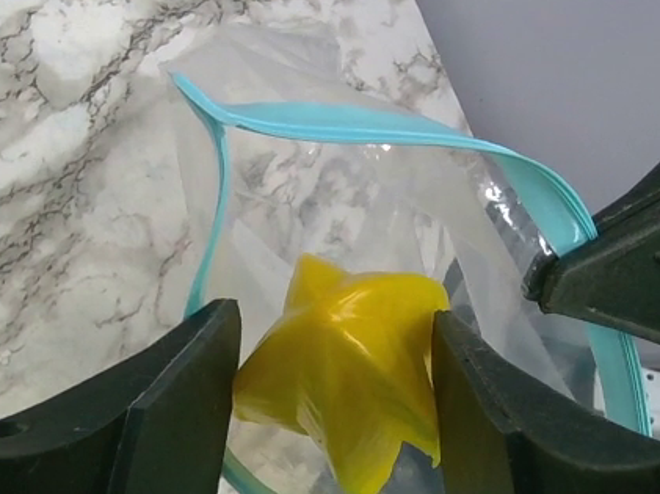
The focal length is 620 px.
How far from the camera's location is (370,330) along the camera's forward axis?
0.433 ft

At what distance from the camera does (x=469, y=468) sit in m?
0.090

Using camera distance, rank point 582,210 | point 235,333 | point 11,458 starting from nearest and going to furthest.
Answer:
point 11,458 → point 235,333 → point 582,210

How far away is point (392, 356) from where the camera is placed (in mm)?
132

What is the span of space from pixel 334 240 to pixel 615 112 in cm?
36.4

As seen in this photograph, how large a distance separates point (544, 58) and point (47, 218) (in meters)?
0.528

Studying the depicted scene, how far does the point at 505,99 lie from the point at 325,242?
332 mm

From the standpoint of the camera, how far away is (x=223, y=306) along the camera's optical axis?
0.142 m

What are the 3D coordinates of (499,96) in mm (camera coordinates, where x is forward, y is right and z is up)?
(695, 194, 172)

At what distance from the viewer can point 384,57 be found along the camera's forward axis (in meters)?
0.590

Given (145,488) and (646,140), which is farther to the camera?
(646,140)

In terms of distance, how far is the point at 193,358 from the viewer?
4.26 inches

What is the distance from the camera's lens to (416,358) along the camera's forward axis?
5.44 inches

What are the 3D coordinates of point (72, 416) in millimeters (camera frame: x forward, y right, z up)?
(82, -34, -22)

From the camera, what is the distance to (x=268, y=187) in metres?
0.453

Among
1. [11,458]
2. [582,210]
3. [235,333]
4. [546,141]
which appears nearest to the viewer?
[11,458]

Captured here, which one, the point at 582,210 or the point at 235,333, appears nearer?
the point at 235,333

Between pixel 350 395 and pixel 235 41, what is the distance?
0.363m

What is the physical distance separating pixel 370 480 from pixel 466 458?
5.2 cm

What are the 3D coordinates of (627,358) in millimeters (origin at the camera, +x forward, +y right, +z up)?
(189, 94, -35)

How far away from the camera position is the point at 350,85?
538 millimetres

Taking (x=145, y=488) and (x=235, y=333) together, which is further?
(x=235, y=333)

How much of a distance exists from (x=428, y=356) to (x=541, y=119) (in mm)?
613
